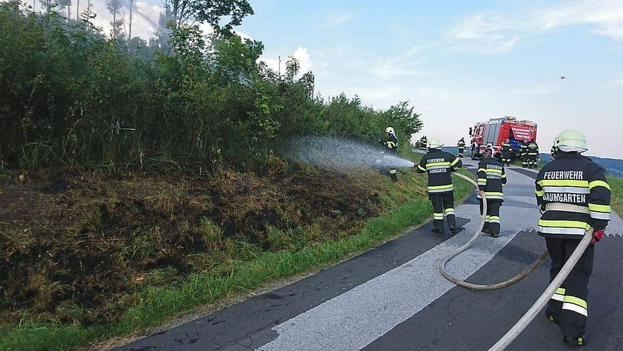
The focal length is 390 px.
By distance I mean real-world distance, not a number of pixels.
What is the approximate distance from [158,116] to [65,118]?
150cm

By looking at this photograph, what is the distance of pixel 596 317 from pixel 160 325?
168 inches

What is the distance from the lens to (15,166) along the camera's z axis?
516 cm

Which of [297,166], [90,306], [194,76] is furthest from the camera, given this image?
[297,166]

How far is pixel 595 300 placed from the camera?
4242 millimetres

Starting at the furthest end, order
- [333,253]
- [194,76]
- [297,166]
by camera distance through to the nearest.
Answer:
1. [297,166]
2. [194,76]
3. [333,253]

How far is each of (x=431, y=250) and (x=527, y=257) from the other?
1427 millimetres

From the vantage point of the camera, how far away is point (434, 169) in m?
7.59

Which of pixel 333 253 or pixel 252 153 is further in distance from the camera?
pixel 252 153

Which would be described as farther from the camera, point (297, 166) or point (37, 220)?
point (297, 166)

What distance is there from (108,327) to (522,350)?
11.9 ft

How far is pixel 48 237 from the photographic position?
4207 millimetres

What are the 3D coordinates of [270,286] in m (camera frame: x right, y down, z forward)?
(-0.49, 1.33, 4.61)

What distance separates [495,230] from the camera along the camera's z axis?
707cm

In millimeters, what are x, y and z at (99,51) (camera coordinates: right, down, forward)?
(-3213, -1876, 5863)

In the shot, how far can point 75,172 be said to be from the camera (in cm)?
548

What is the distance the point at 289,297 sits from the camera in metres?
4.30

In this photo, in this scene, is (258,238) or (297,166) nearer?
(258,238)

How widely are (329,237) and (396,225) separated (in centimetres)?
153

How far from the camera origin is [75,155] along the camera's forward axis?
564cm

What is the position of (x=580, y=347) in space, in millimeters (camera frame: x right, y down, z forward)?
(2289, 1459, 3289)

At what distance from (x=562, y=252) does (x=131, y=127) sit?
20.5ft

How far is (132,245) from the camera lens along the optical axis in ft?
15.4
